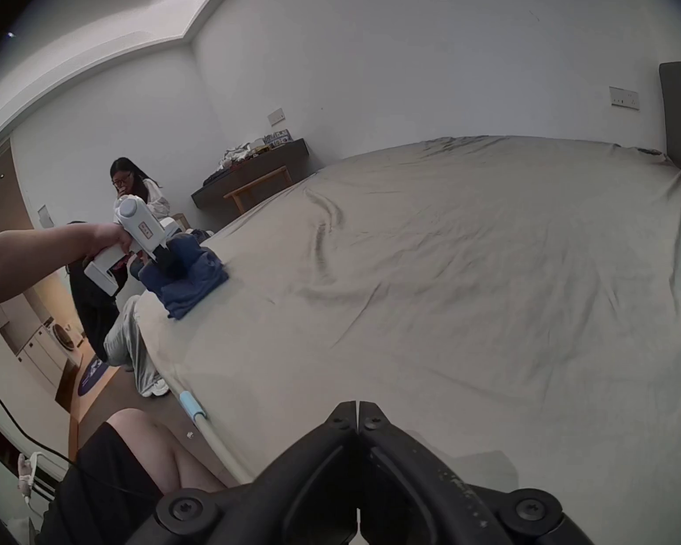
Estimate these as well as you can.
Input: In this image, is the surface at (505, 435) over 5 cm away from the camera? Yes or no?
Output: Yes.
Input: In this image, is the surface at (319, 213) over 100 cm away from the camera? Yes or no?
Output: No.
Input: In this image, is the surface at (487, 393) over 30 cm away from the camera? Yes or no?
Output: No.
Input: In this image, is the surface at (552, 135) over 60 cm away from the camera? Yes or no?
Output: Yes.
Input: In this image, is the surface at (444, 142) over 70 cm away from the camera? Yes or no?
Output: Yes.
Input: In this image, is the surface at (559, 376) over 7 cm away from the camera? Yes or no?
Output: Yes.
